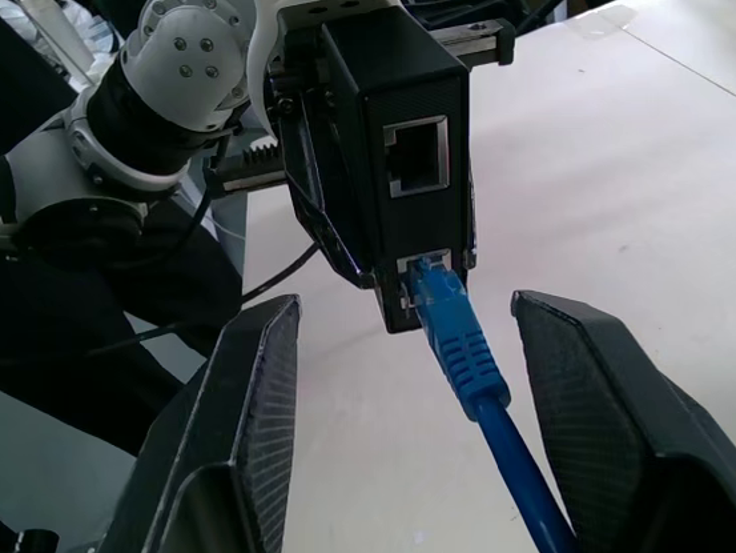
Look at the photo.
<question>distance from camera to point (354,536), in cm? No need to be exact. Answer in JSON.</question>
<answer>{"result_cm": 25}</answer>
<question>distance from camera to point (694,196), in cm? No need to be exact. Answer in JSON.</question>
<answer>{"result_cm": 33}</answer>
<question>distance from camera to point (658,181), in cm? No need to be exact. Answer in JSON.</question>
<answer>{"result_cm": 35}</answer>
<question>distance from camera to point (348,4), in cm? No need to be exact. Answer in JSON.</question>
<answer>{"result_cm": 13}</answer>
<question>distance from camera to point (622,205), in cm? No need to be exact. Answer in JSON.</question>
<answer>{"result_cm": 34}</answer>
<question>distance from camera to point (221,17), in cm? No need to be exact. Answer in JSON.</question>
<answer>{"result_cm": 20}</answer>
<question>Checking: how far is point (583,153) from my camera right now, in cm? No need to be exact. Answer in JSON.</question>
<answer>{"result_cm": 40}</answer>
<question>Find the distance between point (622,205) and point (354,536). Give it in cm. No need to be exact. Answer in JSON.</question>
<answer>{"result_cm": 26}</answer>
